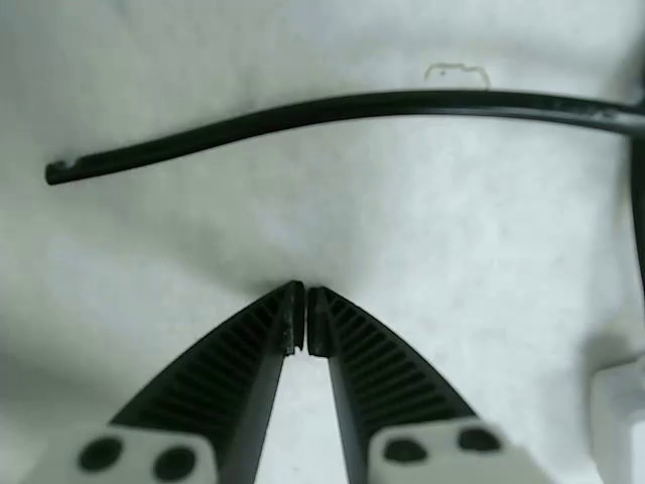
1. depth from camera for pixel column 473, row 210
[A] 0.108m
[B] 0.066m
[A]
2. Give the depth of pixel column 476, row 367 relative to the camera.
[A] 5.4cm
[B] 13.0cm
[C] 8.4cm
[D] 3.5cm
[B]
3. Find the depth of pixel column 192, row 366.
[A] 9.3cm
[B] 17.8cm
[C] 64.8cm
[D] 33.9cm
[A]
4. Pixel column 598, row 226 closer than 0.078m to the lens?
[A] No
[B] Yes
[A]
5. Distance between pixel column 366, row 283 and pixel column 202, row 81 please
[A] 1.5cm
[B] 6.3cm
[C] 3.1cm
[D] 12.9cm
[B]
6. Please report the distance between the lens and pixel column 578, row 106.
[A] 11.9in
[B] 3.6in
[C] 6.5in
[B]
